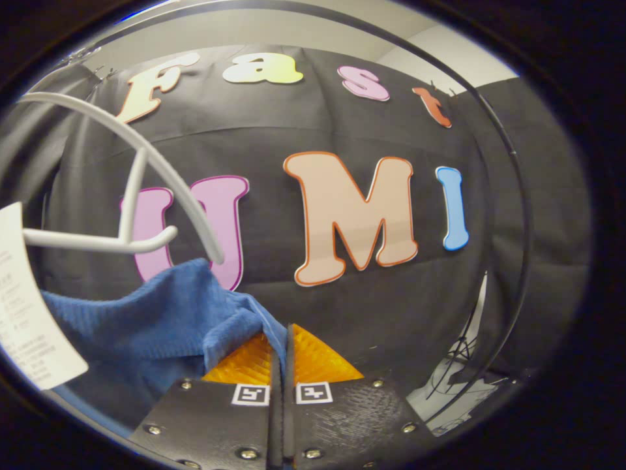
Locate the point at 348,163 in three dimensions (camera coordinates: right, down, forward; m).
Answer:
(0.084, -0.180, 0.441)

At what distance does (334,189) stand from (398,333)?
0.444 meters

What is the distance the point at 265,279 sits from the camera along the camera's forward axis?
1.250 ft

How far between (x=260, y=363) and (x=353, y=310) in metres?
0.386

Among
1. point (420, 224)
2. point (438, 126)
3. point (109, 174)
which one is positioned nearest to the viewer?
point (109, 174)

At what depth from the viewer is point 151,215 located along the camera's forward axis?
1.078ft

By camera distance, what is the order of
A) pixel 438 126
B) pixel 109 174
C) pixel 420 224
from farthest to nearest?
pixel 438 126, pixel 420 224, pixel 109 174

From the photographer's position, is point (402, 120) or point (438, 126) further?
point (438, 126)

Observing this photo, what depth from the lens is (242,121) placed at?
1.274ft

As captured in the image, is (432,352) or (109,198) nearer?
(109,198)

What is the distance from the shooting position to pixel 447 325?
55.7 centimetres

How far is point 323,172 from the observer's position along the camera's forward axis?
407 mm

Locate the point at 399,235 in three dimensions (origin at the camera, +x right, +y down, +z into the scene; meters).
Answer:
(0.209, 0.002, 0.474)

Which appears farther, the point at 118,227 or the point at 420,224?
the point at 420,224

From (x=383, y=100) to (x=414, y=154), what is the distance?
0.836 ft

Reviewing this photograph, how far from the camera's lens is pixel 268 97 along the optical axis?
1.368ft

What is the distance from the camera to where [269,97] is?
41.8 centimetres

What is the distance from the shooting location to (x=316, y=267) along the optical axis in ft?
1.333

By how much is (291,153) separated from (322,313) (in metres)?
0.384

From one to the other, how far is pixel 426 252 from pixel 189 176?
0.610 m

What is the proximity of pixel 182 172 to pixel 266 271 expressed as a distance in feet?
0.941

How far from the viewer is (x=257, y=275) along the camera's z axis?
378mm

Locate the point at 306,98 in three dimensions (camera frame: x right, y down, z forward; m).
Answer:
(-0.001, -0.413, 0.446)
